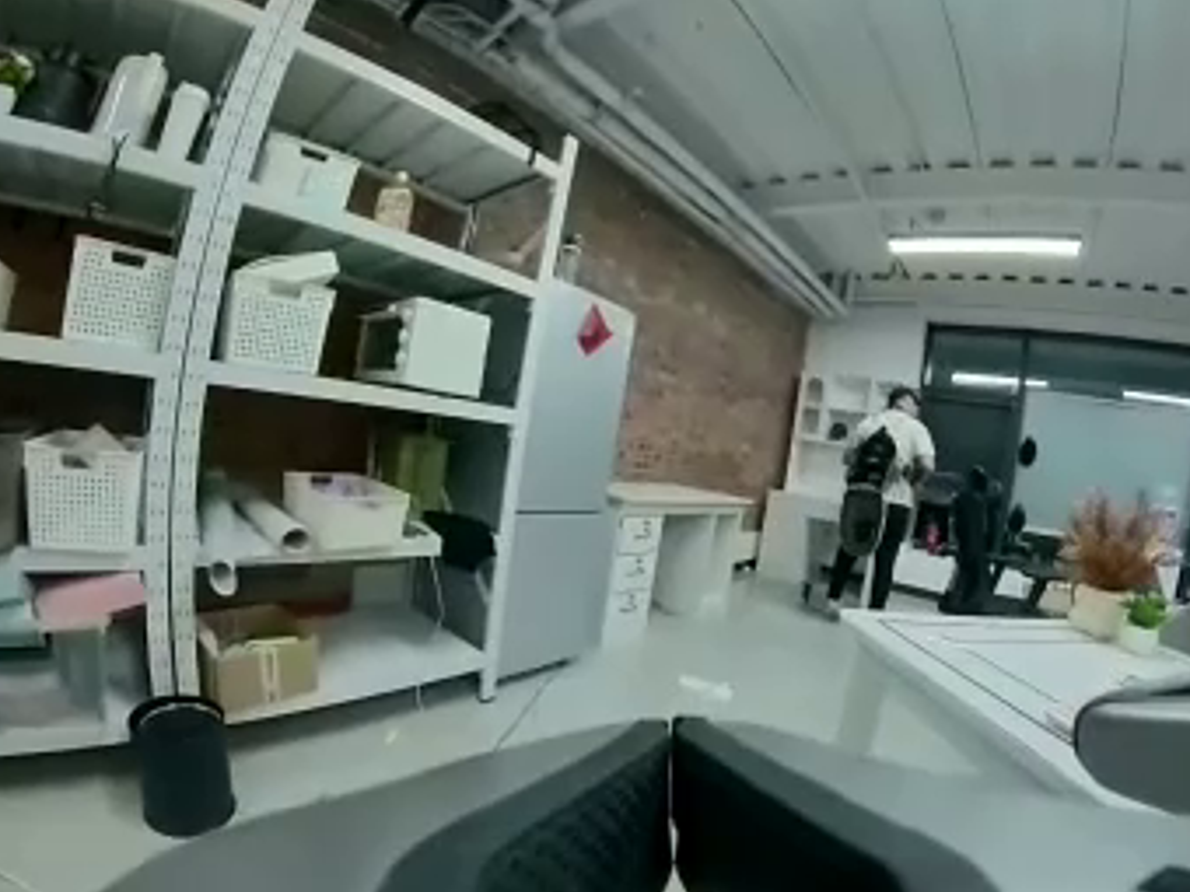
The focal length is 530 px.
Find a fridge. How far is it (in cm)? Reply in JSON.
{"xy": [551, 575], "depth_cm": 195.3}
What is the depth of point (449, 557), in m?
1.576
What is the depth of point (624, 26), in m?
2.032
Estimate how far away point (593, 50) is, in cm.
223.3
